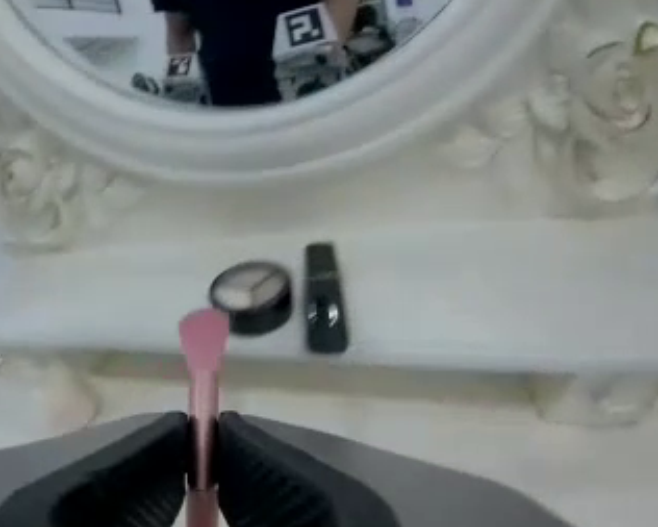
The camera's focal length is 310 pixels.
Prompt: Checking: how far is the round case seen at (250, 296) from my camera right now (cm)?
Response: 16.8 cm.

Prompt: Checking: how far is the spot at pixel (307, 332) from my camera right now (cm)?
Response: 16.0 cm.

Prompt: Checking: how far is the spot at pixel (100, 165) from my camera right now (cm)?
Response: 21.6 cm.

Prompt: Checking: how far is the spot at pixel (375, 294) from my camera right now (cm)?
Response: 19.3 cm.

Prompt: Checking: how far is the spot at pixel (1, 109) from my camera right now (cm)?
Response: 16.4 cm.

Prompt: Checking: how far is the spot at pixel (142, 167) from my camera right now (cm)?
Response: 20.7 cm.

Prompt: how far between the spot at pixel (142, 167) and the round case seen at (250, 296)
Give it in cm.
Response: Estimated: 14.1 cm.

